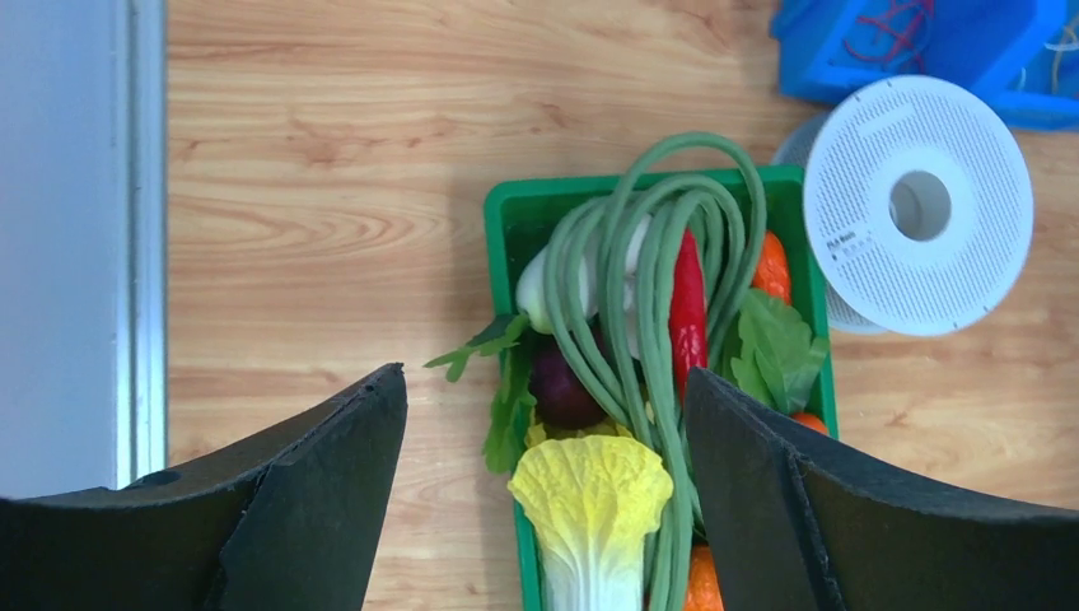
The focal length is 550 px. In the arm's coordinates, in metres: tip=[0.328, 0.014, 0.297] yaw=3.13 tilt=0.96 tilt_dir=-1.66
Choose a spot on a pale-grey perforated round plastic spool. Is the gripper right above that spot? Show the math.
Pale-grey perforated round plastic spool: at (919, 194)
Going straight down, the gripper lands at: (504, 358)
Error right in the picture: about 0.325 m
Error up in the picture: about 0.134 m
Picture right, in the arm's axes = (cos(yaw), sin(yaw)) = (cos(3.13), sin(3.13)) = (-1.000, 0.012)
Picture up, in the arm's axes = (-sin(yaw), cos(yaw)) = (-0.012, -1.000)
Move = error right * picture right + error up * picture up = 0.325 * (-1.000, 0.012) + 0.134 * (-0.012, -1.000) = (-0.327, -0.130) m
Target = tip + move = (0.328, 0.014) + (-0.327, -0.130) = (0.001, -0.116) m
Length of the move = sqrt((-0.327)^2 + (-0.130)^2) = 0.352 m
Lined up (within 0.02 m)? 0.352 >= 0.02, so no
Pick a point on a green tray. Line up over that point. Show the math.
Green tray: at (526, 206)
Going straight down, the gripper lands at: (504, 358)
Error right in the picture: about 0.015 m
Error up in the picture: about 0.107 m
Picture right, in the arm's axes = (cos(yaw), sin(yaw)) = (cos(3.13), sin(3.13)) = (-1.000, 0.012)
Picture up, in the arm's axes = (-sin(yaw), cos(yaw)) = (-0.012, -1.000)
Move = error right * picture right + error up * picture up = 0.015 * (-1.000, 0.012) + 0.107 * (-0.012, -1.000) = (-0.016, -0.107) m
Target = tip + move = (0.328, 0.014) + (-0.016, -0.107) = (0.312, -0.093) m
Length of the move = sqrt((-0.016)^2 + (-0.107)^2) = 0.108 m
Already lined up (within 0.02 m)? 0.108 >= 0.02, so no
